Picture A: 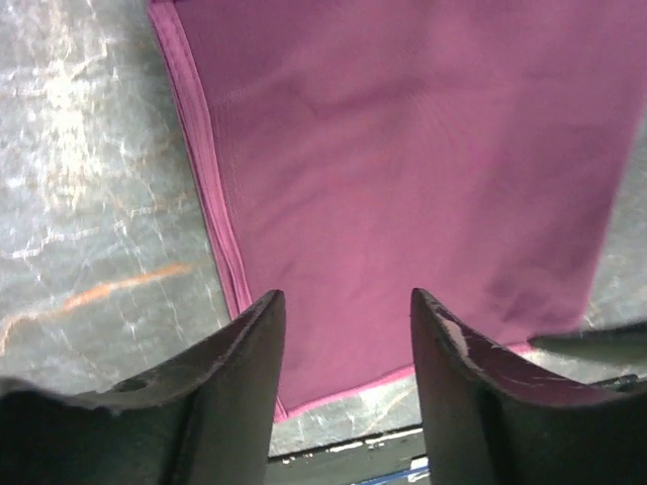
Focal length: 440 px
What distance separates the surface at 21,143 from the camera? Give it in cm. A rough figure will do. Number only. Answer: 16
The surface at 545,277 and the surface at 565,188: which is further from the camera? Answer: surface at 545,277
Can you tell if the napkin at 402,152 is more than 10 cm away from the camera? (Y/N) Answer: Y
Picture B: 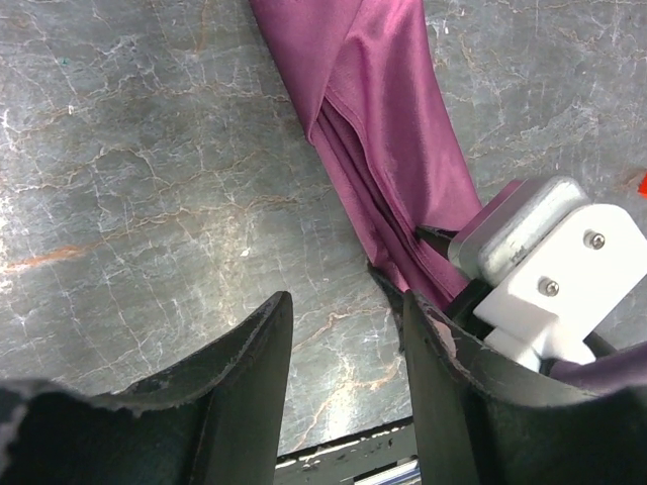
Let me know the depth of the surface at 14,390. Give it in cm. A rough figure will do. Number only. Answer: 4
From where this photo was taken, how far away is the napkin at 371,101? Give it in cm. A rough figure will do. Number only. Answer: 25
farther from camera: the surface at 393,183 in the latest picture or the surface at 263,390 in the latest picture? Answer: surface at 393,183 in the latest picture
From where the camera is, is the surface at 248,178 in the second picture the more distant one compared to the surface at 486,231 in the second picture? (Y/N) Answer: Y
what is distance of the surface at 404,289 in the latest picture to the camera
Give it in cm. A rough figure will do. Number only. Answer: 30
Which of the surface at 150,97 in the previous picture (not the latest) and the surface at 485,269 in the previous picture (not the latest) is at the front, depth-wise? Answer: surface at 150,97 in the previous picture (not the latest)
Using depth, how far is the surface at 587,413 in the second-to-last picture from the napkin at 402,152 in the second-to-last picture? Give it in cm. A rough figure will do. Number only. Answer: 18
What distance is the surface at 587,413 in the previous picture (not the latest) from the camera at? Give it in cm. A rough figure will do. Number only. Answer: 4
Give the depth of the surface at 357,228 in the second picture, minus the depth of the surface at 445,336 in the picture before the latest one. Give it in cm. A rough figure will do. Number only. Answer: 18
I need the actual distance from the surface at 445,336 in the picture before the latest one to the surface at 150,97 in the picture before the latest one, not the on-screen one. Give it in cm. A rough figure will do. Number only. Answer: 13
